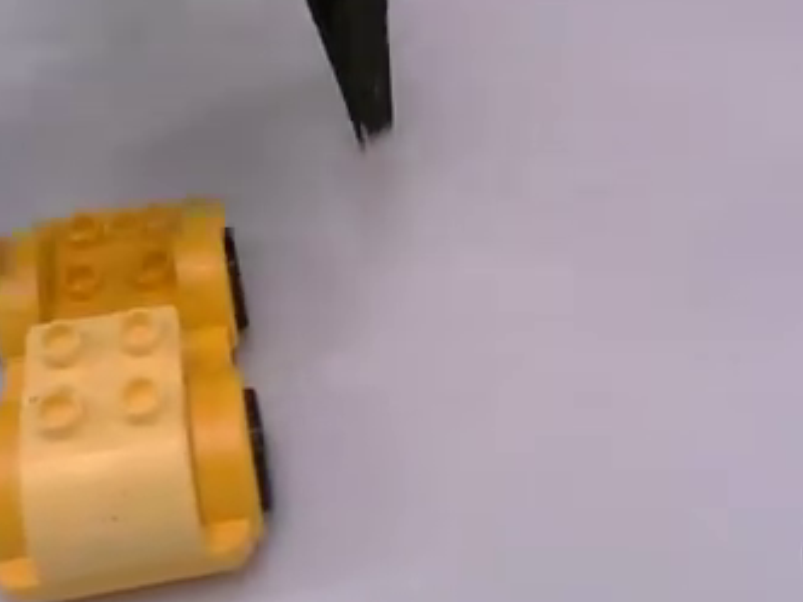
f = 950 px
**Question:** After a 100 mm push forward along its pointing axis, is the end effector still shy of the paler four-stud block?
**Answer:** No.

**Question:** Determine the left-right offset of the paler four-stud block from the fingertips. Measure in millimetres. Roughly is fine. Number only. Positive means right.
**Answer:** -47

